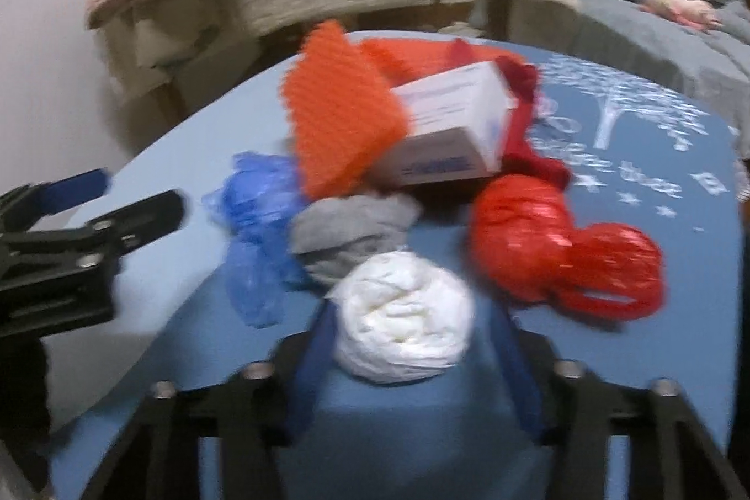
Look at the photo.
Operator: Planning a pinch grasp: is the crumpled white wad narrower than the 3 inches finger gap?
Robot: yes
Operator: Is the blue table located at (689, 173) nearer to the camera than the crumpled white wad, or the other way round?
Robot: the crumpled white wad
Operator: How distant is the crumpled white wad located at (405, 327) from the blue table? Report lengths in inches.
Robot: 9.2 inches
